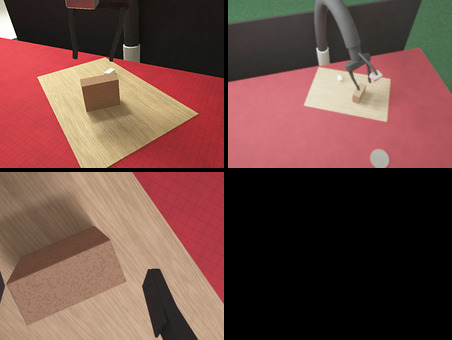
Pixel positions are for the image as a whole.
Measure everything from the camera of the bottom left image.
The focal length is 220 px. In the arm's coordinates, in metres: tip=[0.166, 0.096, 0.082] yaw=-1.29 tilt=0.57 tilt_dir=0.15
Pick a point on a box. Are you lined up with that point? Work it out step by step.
Box: pixel (64, 274)
Where the gripper would land: (64, 230)
Gap right in the picture: about -0.002 m
Gap up in the picture: about -0.024 m
Picture right, in the arm's axes = (cos(yaw), sin(yaw)) = (cos(-1.29), sin(-1.29)) = (0.277, -0.961)
Picture up, in the arm's axes = (-sin(yaw), cos(yaw)) = (0.961, 0.277)
Move = gap right * picture right + gap up * picture up = -0.002 * (0.277, -0.961) + (-0.024) * (0.961, 0.277) = (-0.024, -0.005) m
New position = tip + move = (0.166, 0.096) + (-0.024, -0.005) = (0.142, 0.091) m
Length of the move = sqrt((-0.024)^2 + (-0.005)^2) = 0.025 m
Lined up (within 0.02 m)? 0.025 >= 0.02, so no
